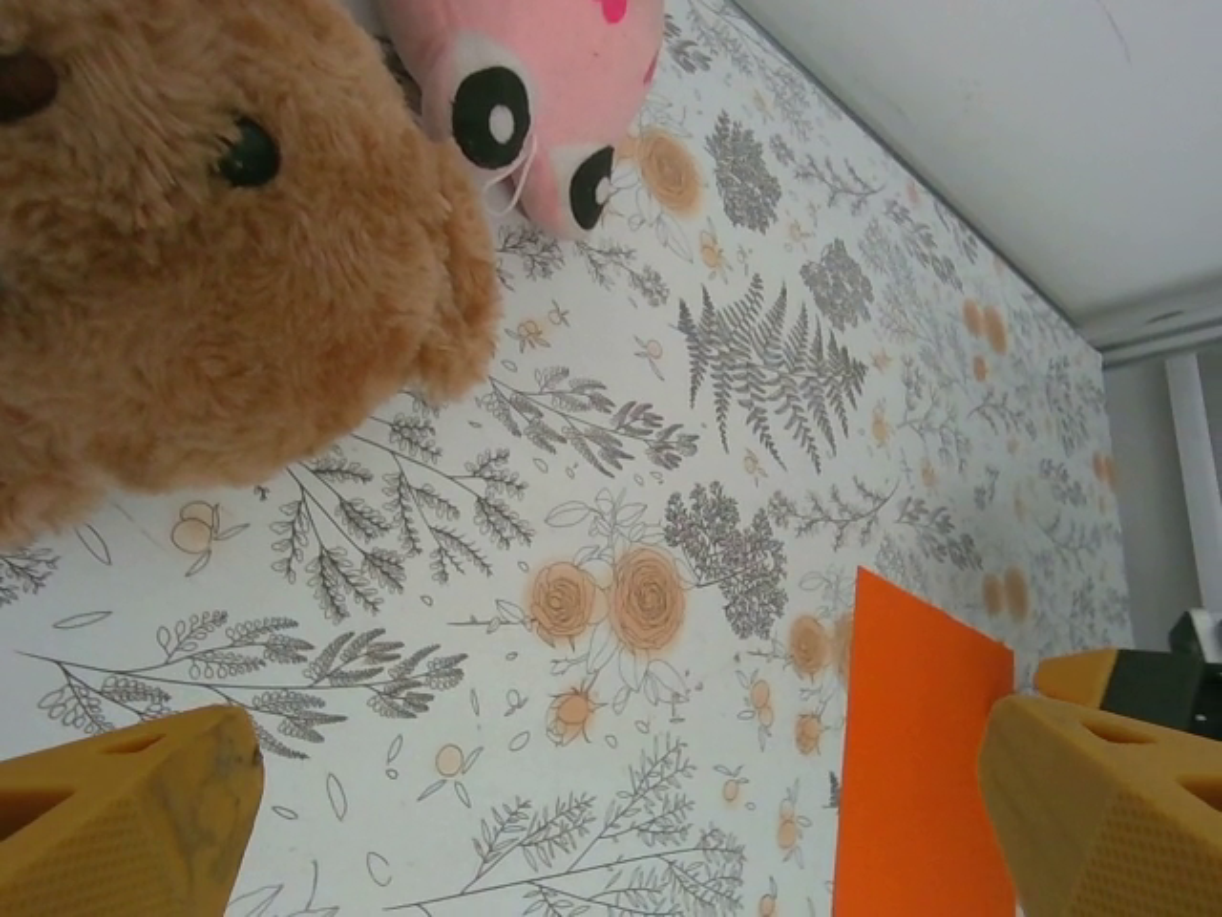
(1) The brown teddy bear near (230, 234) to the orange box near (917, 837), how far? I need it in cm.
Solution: 42.2
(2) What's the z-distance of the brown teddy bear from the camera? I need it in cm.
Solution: 12.9
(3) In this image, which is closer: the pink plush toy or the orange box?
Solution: pink plush toy
